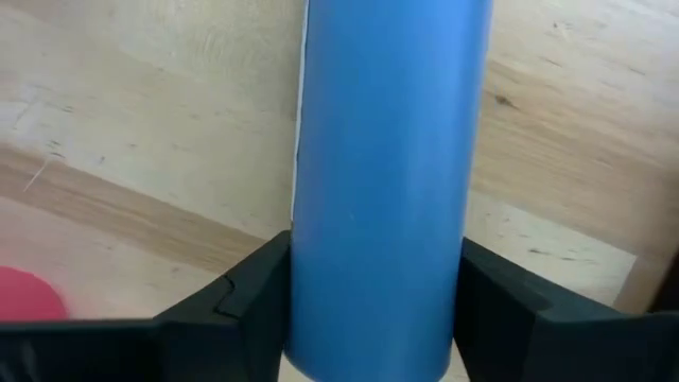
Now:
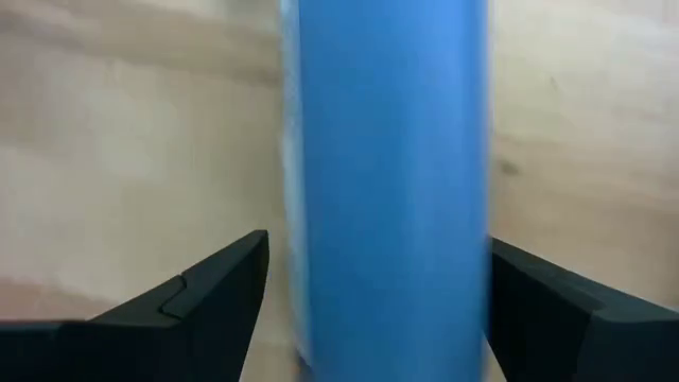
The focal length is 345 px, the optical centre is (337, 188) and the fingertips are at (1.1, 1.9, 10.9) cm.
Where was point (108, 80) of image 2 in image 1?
out of view
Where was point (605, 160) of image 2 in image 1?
[594, 107]
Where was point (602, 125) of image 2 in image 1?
[596, 73]
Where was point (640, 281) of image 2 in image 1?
[614, 229]
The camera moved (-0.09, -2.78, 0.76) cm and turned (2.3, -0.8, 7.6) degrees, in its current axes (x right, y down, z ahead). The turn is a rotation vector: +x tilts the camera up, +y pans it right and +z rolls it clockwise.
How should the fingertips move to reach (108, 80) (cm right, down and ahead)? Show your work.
Same point in image 1: out of view, so can't triangulate
Depth ≈ 11.9 cm
Right of the camera = (x - centre x) * depth / focal length = (108 - 337) * 11.9 / 345 = -7.9 cm
Down from the camera = (y - centre y) * depth / focal length = (80 - 188) * 11.9 / 345 = -3.7 cm
From the fingertips = (right, down, depth) - fingertips = (-7.9, -3.7, 11.9) - (1.1, 1.9, 10.9) = (-9.0, -5.6, 1.0) cm
Would closing now pinch that exact spot? no
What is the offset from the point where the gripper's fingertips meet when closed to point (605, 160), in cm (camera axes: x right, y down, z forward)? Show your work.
Same point in image 1: (594, 107)
Lens distortion: small
Without the rotation = (594, 107) rotated by (-2.3, 0.8, -7.6) degrees = (587, 87)
Shift in y = 87 - 160 = -73 px
Pixels from centre = 87 - 188 = -101 px
Depth = (focal length * move down - pixels from centre * move ahead) / shift = (345 * (-2.78) - (-101) * 0.76) / (-73) = (-959.1 - (-76.76)) / (-73) = -882.34 / (-73) = 12.1 cm
Right of the camera = (x - centre x) * depth / focal length = (605 - 337) * 12.1 / 345 = 9.4 cm
Down from the camera = (y - centre y) * depth / focal length = (160 - 188) * 12.1 / 345 = -1.0 cm
From the fingertips = (right, down, depth) - fingertips = (9.4, -1.0, 12.1) - (1.1, 1.9, 10.9) = (8.3, -2.9, 1.2) cm
Would closing now pinch that exact spot? no
